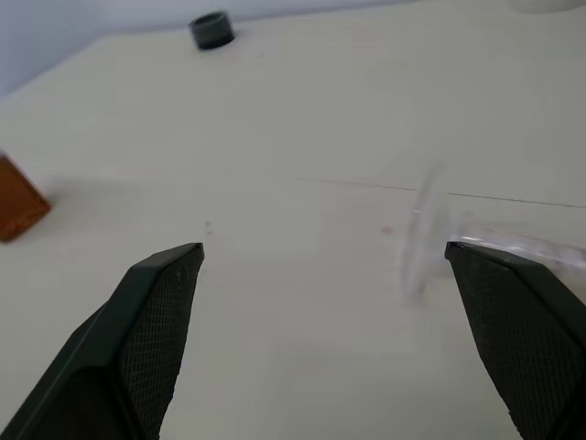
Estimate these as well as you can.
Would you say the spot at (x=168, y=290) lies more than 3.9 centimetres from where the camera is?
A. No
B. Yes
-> B
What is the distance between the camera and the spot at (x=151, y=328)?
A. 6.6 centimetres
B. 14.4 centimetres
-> A
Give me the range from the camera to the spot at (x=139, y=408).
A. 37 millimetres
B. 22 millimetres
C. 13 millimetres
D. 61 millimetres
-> D
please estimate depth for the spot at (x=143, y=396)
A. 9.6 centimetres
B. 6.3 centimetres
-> B
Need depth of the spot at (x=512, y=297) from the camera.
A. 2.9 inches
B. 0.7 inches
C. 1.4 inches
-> A
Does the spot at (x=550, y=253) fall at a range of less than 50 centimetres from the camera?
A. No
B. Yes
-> B
